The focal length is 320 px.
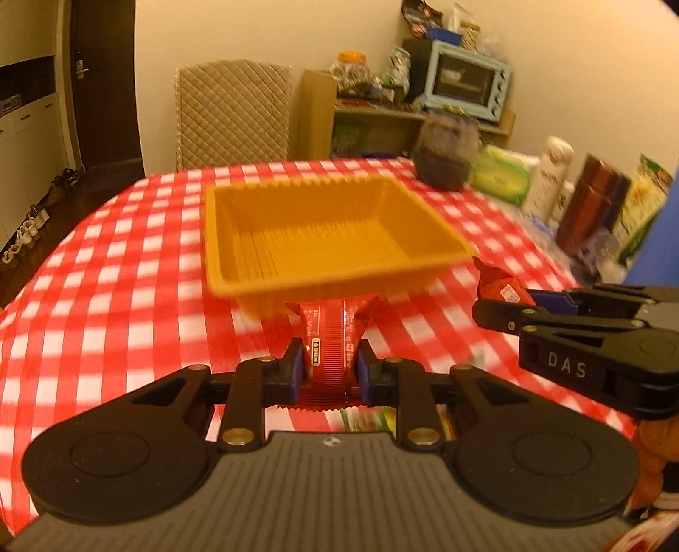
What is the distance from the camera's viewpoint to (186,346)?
270mm

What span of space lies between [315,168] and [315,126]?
2.042ft

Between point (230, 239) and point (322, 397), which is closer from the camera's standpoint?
point (322, 397)

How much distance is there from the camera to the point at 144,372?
0.788 feet

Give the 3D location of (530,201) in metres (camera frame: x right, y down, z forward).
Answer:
(0.419, -0.139, 0.559)

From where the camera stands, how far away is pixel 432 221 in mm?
380

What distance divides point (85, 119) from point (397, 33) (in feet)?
9.251

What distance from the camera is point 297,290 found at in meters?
0.278

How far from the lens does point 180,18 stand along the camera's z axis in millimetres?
875

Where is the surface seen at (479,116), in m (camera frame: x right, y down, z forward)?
(0.692, -0.705, 1.236)

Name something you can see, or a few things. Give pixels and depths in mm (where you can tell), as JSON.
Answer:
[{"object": "orange tray", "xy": [331, 238], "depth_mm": 433}, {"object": "brown flask", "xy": [592, 204], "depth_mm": 430}, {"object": "blue jug", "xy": [662, 246]}, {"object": "long red snack packet", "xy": [333, 336], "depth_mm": 140}, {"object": "red-and-white checked cloth", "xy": [106, 297], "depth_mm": 295}]

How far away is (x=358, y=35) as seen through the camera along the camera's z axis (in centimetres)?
114.7

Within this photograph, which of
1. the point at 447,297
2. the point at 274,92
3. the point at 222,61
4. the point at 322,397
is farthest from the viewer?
the point at 274,92

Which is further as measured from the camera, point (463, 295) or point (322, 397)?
point (463, 295)

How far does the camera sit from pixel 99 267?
1.095 ft

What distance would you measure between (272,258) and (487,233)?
365 mm

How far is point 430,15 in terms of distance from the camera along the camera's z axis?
3.589 feet

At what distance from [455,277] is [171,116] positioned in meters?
1.313
